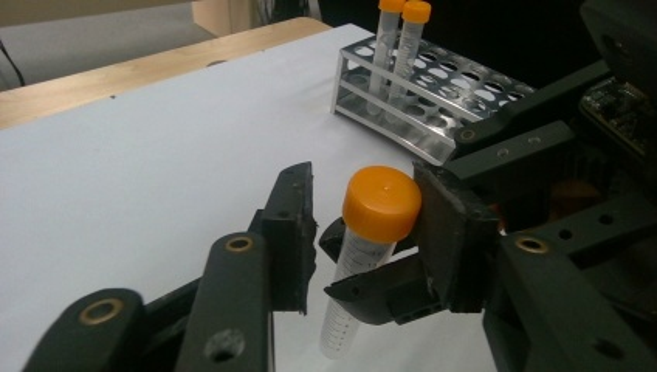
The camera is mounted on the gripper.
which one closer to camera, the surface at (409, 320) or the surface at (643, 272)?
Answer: The surface at (643, 272)
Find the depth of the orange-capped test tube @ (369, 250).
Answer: About 9.9 cm
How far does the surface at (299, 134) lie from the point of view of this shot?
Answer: About 33.8 cm
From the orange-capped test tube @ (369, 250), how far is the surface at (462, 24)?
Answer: About 108.8 cm
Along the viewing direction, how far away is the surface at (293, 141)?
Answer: About 32.8 cm
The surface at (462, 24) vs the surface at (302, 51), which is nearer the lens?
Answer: The surface at (302, 51)
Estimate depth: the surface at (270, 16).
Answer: About 181.9 cm
